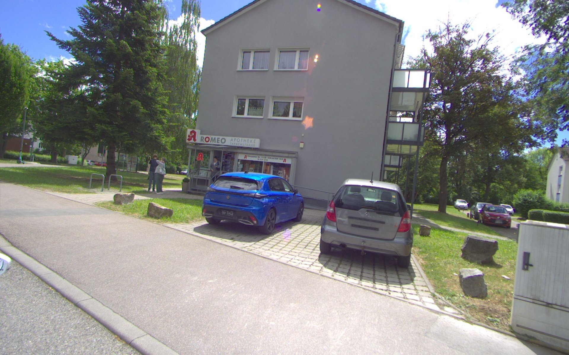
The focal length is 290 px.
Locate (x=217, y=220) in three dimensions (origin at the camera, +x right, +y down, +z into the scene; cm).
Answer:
(-184, 93, 791)

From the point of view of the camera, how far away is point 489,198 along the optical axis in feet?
229

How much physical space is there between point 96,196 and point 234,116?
31.3 ft

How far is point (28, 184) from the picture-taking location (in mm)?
10870

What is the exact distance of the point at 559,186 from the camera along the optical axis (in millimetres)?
45520

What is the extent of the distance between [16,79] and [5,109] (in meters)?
2.56

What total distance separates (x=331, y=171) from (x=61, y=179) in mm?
13960

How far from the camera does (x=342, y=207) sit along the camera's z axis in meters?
5.62

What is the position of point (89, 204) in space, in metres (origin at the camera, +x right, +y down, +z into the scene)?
(-5.79, 0.54, 8.60)

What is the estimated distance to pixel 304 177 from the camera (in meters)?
16.4

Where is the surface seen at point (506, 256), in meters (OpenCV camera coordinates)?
(5.47, 1.70, 7.25)

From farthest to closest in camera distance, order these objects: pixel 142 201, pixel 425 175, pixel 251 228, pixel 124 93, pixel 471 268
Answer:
pixel 425 175, pixel 124 93, pixel 142 201, pixel 251 228, pixel 471 268

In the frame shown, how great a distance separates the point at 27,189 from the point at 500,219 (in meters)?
25.7

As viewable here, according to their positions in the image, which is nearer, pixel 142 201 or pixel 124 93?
pixel 142 201

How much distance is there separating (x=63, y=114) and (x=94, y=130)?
1.58 metres

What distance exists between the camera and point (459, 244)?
323 inches

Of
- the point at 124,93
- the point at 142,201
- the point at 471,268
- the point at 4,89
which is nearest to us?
the point at 471,268

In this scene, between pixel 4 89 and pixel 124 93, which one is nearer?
pixel 124 93

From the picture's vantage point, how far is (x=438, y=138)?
24951 mm

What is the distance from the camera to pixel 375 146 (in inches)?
604

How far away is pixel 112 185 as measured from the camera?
1537 centimetres

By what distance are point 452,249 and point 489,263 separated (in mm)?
1004

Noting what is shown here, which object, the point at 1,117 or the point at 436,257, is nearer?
the point at 436,257
